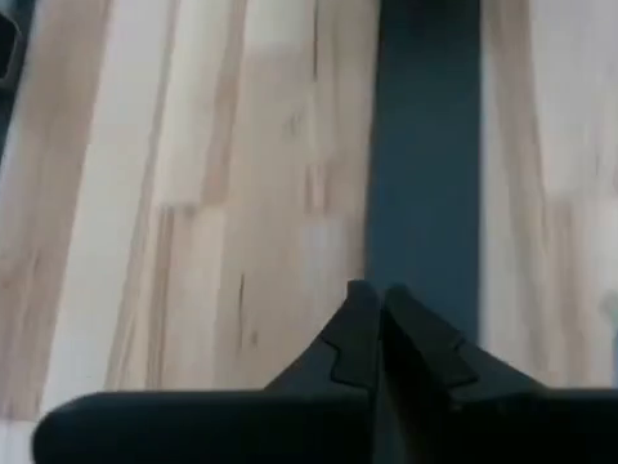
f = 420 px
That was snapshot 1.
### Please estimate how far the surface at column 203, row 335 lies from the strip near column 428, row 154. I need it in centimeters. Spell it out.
sixteen centimetres

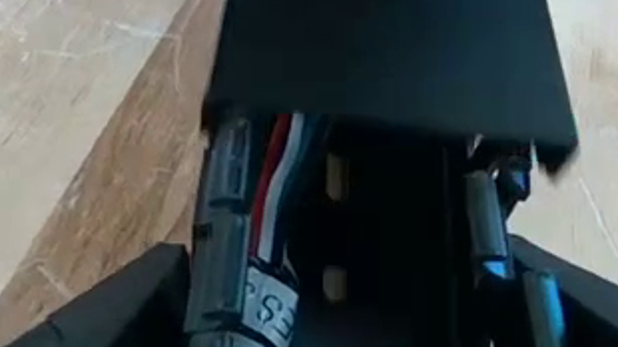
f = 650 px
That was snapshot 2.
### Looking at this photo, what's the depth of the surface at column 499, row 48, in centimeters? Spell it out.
ten centimetres

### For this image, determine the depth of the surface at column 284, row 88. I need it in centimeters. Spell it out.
nine centimetres

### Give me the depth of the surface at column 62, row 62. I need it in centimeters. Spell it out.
fourteen centimetres

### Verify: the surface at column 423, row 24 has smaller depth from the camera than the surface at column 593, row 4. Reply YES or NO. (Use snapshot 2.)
YES

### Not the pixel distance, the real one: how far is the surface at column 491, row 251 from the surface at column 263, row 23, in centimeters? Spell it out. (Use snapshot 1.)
twenty centimetres

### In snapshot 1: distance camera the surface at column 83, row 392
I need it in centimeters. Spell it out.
twenty-two centimetres

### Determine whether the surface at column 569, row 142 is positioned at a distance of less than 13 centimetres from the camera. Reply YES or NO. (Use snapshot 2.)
YES

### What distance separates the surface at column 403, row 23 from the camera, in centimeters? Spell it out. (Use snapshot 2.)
ten centimetres

